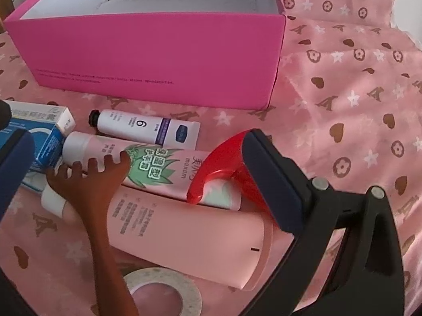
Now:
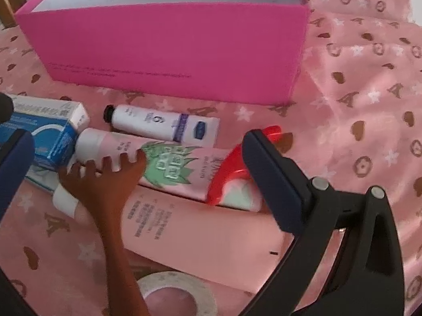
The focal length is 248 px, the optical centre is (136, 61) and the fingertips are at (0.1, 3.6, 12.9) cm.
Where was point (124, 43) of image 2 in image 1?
[108, 51]
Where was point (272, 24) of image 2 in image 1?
[249, 33]
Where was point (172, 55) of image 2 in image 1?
[154, 62]
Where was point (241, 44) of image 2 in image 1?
[219, 52]
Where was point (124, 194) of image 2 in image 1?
[109, 193]
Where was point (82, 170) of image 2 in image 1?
[69, 171]
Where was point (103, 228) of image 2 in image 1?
[90, 226]
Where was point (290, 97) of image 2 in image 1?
[269, 102]
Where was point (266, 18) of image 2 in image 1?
[243, 27]
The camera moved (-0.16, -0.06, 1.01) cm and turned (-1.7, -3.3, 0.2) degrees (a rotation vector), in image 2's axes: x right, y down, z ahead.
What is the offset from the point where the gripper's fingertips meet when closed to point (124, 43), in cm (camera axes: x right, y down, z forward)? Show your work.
Same point in image 1: (108, 51)
Lens distortion: small
Corrected for the turn = (108, 51) rotated by (1.7, 3.3, -0.2) degrees = (122, 44)
Disparity in x = 122 − 124 = -2 px, too small to triangulate
Depth by eye ≈ 21.7 cm
Right of the camera = (x − centre x) × depth / focal length = (124 − 136) × 21.7 / 248 = -1.0 cm
Down from the camera = (y − centre y) × depth / focal length = (43 − 61) × 21.7 / 248 = -1.6 cm
From the fingertips = (right, down, depth) − fingertips = (-1.0, -1.6, 21.7) − (0.1, 3.6, 12.9) = (-1.1, -5.2, 8.8) cm
Between the fingers? no
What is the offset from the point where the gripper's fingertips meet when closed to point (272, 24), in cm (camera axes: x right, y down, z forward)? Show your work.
Same point in image 1: (249, 33)
Lens distortion: too large to triangulate
Depth by eye ≈ 15.0 cm
Right of the camera ≈ 9.3 cm
Down from the camera ≈ -2.6 cm
From the fingertips = (right, down, depth) − fingertips = (9.3, -2.6, 15.0) − (0.1, 3.6, 12.9) = (9.2, -6.2, 2.1) cm
Between the fingers? no
